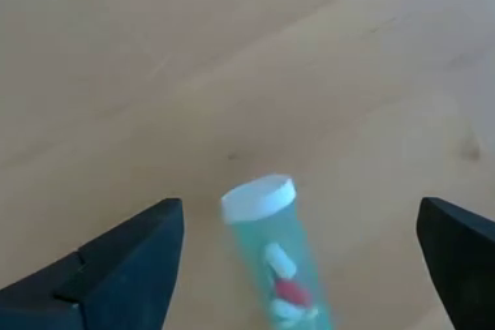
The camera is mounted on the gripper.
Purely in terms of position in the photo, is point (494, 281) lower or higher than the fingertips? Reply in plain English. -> In the photo, point (494, 281) appears lower than the fingertips.
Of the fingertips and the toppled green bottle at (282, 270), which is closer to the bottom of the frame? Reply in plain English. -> The toppled green bottle at (282, 270) is nearer the bottom of the frame than the fingertips.
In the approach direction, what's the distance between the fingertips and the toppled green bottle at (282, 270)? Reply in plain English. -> Projected onto the approach axis, the distance from the fingertips to the toppled green bottle at (282, 270) comes to 4.3 centimetres.
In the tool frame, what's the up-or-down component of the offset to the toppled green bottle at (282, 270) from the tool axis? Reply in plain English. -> The gripper's vertical error to the toppled green bottle at (282, 270), expressed in its own frame, is 4.7 centimetres down.
